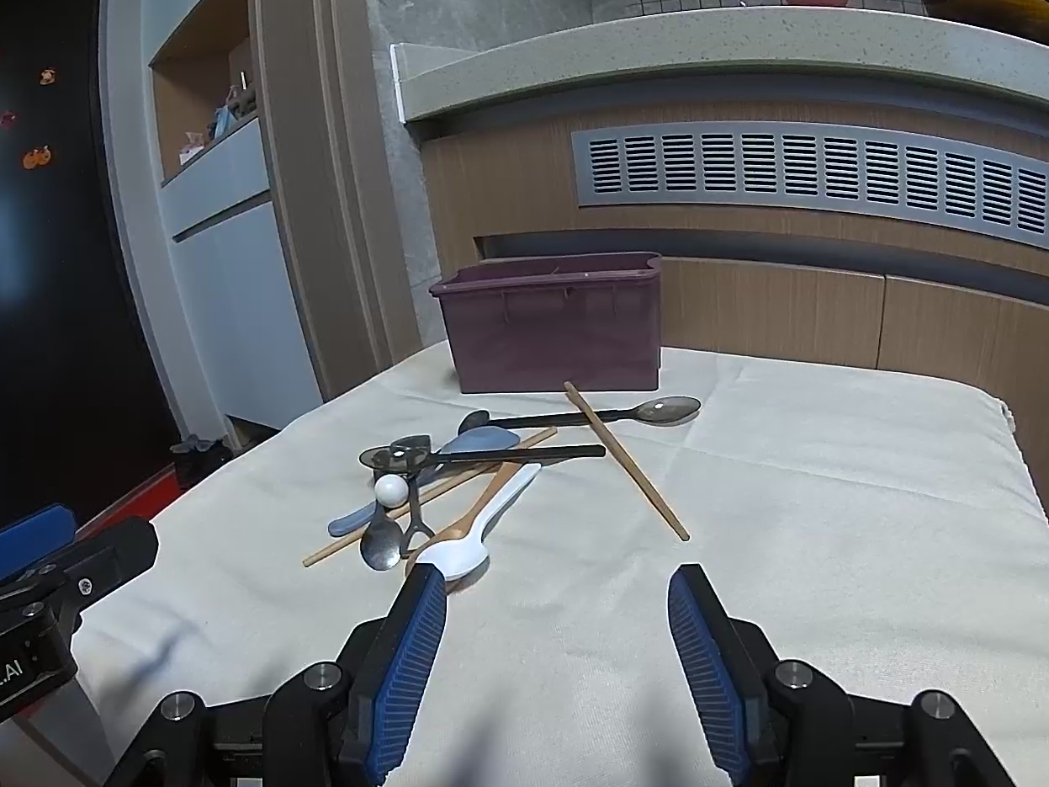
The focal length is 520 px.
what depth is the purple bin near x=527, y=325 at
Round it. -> Along the camera's viewing axis, the purple bin near x=527, y=325 is 42 cm out.
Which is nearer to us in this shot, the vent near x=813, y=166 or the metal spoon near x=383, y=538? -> Depth-wise, of the vent near x=813, y=166 and the metal spoon near x=383, y=538, the nearer is the metal spoon.
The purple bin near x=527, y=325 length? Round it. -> In the real world, the longest dimension of the purple bin near x=527, y=325 is about 18 cm.
